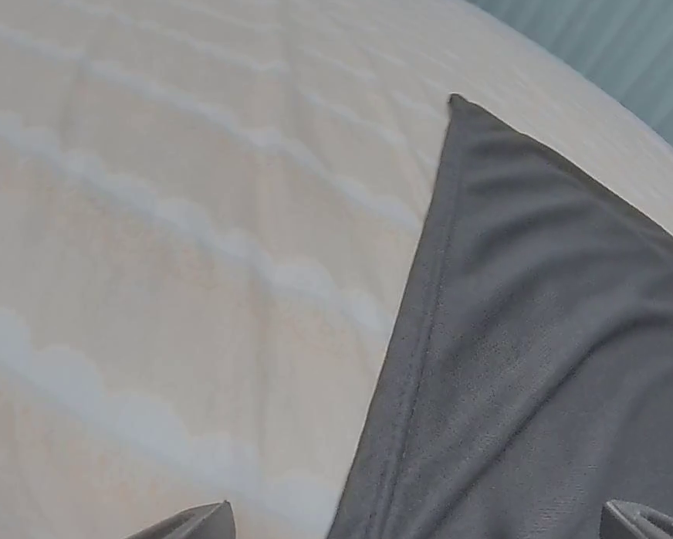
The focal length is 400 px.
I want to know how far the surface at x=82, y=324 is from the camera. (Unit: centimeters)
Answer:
12.1
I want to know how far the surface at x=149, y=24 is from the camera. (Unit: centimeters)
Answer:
27.3
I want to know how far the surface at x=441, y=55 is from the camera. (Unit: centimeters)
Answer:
46.0
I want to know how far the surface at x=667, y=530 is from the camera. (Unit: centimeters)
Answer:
5.4
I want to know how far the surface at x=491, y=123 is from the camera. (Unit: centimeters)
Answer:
33.8
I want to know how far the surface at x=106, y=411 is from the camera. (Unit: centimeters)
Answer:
10.9
